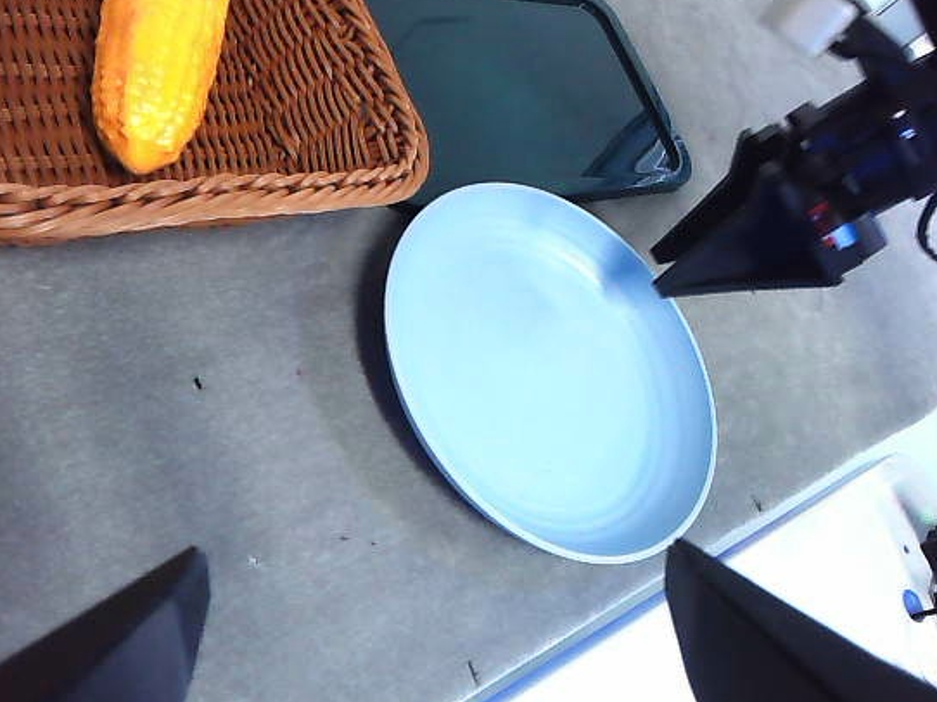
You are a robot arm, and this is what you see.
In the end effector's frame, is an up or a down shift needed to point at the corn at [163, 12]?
Up.

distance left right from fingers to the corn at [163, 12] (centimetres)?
10.5 cm to the left.

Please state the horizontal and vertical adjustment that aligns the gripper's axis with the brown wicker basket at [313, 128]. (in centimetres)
5.8 cm to the left, 5.1 cm up.

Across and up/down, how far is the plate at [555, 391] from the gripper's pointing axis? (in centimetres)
5.9 cm to the right, 7.9 cm down.

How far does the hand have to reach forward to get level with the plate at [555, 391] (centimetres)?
27.2 cm.

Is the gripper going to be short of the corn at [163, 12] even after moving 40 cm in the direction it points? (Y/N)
N.

